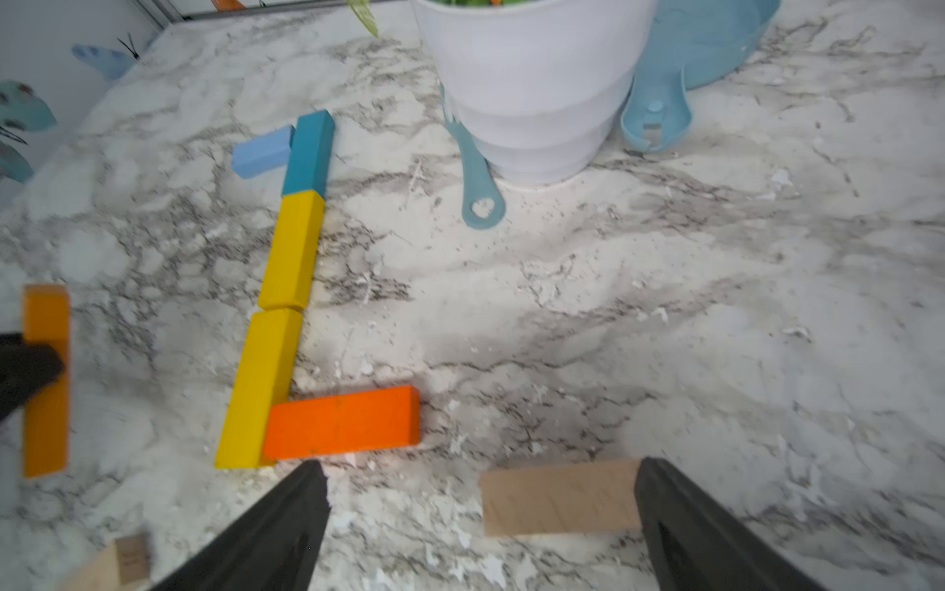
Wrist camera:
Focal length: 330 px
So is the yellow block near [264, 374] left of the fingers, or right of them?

left

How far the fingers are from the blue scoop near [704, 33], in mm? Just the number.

332

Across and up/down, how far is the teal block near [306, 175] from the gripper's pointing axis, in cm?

left 14.0, up 4.8

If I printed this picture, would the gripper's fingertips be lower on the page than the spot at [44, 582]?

no

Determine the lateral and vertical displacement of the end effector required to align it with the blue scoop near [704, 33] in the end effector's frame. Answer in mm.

right 172, up 141

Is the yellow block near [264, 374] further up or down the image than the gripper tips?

up

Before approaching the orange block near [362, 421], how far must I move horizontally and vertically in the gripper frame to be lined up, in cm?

left 6.2, down 5.1

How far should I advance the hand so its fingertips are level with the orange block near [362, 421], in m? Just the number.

0.069

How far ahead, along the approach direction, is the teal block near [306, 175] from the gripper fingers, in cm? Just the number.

21.9

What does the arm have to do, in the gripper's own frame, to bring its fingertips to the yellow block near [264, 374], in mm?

left 133, down 47, forward 100

